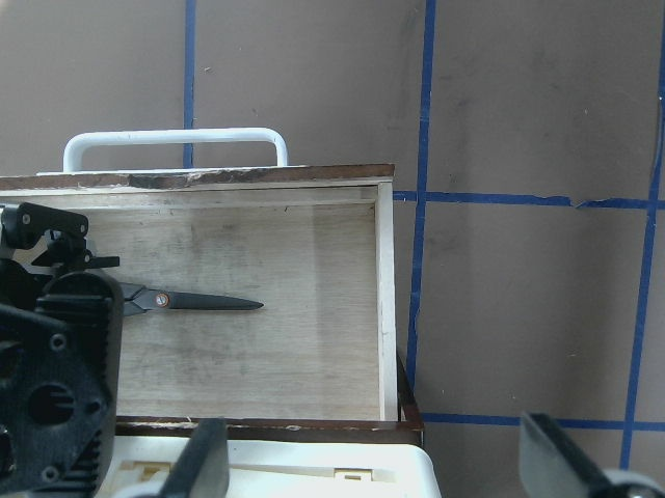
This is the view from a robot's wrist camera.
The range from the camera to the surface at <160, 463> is 28.1 cm.
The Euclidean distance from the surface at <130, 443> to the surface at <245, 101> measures 33.4 cm.
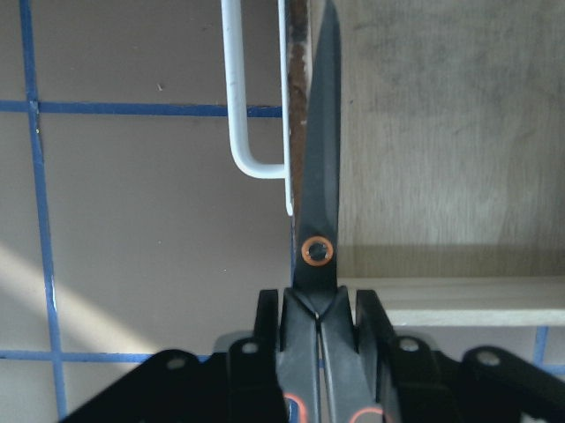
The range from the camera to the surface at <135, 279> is 39.3 cm.
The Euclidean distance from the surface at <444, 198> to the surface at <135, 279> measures 29.0 cm.
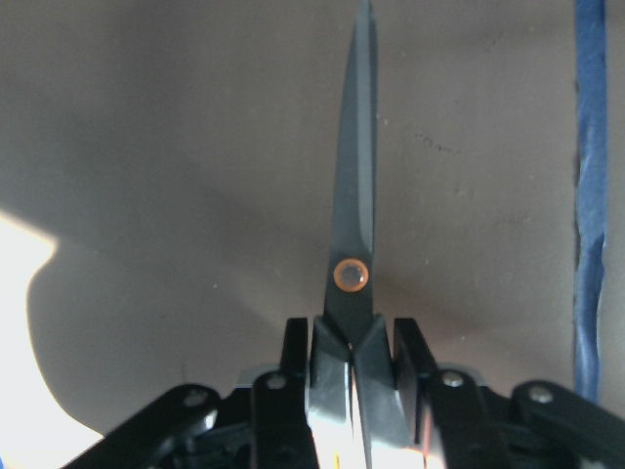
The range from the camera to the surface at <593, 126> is 15.2 cm.
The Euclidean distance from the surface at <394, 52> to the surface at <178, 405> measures 11.9 cm.
